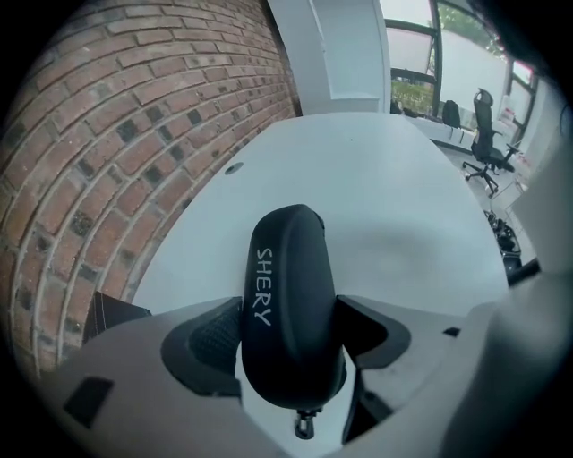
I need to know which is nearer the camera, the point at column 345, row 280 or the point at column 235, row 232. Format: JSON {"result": "point at column 345, row 280"}
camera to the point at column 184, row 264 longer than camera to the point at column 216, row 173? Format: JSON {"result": false}
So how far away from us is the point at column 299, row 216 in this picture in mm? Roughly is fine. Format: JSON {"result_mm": 111}
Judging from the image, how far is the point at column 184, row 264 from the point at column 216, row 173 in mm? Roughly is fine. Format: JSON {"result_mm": 299}
